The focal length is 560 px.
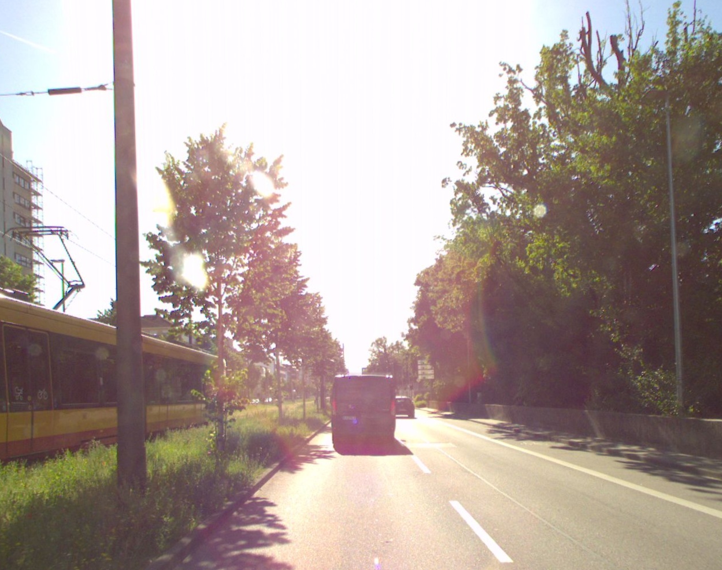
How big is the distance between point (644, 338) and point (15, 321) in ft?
55.4

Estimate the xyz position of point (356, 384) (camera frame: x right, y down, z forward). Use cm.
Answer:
(-16, 298, 1674)

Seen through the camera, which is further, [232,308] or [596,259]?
[596,259]

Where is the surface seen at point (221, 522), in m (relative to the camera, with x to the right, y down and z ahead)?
(-1.66, 2.75, 6.20)

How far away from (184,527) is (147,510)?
0.85 metres

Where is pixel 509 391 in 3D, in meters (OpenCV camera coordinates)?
(8.08, 5.73, 30.24)

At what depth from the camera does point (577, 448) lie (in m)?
15.1

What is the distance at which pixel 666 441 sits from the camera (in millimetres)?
13163

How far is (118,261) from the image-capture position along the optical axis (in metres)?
7.89

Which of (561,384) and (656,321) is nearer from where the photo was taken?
(656,321)

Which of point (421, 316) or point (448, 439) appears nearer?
point (448, 439)

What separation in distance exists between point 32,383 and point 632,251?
15.6 m

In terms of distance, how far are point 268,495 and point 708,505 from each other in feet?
20.1

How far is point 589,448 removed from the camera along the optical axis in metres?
15.1

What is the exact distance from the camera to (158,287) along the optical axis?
12689 mm

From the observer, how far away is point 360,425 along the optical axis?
648 inches

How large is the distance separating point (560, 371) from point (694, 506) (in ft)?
54.2

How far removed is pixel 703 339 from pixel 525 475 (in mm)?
9898

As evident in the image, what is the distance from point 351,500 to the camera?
766cm

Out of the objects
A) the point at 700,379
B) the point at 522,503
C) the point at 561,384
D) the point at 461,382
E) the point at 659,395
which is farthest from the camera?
the point at 461,382

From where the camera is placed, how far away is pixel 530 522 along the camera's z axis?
6.27m

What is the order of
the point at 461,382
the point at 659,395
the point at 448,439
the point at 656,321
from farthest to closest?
the point at 461,382
the point at 448,439
the point at 656,321
the point at 659,395

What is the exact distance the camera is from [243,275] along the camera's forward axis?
13.1 meters
